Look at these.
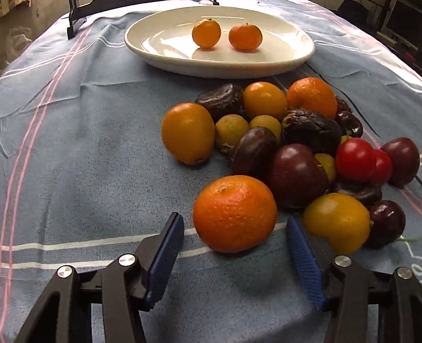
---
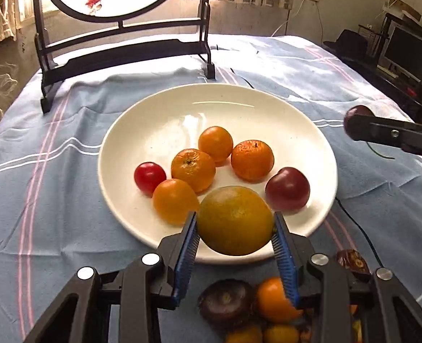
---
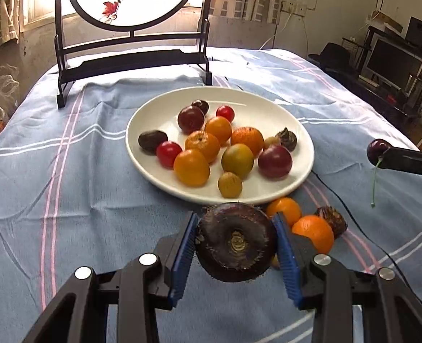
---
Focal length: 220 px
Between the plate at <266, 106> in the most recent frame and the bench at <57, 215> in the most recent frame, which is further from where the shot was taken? The plate.
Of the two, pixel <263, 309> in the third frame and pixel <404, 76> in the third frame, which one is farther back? Pixel <404, 76> in the third frame.
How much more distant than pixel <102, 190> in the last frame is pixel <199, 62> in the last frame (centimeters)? 27.1 cm.
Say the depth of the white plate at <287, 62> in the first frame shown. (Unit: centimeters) 19.0 cm.
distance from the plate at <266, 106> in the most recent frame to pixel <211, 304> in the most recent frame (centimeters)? 31.6 cm.
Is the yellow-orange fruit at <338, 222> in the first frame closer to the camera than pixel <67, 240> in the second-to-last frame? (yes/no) Yes.
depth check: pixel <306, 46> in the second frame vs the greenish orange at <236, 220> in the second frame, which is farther Pixel <306, 46> in the second frame.
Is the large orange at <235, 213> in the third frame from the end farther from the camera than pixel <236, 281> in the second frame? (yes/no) No.
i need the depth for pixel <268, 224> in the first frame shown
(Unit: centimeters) 10.3 cm.
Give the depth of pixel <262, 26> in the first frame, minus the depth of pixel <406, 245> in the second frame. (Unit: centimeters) 14.3 cm.
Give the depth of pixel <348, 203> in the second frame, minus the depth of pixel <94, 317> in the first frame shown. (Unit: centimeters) 13.2 cm.
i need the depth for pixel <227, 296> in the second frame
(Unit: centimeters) 13.7 cm.
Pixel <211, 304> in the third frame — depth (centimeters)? 16.5 cm.
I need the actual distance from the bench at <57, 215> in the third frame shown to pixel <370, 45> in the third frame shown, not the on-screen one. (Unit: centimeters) 193.6 cm.
